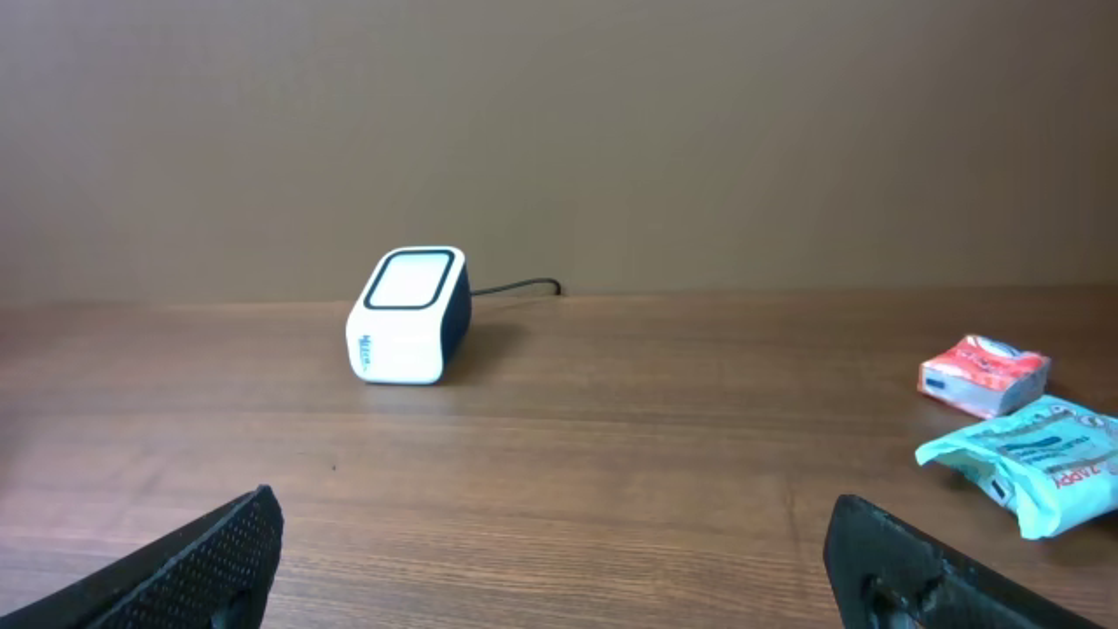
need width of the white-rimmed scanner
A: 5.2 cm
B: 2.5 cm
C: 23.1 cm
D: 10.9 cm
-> D
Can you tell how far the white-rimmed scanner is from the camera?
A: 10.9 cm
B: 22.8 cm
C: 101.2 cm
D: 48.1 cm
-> D
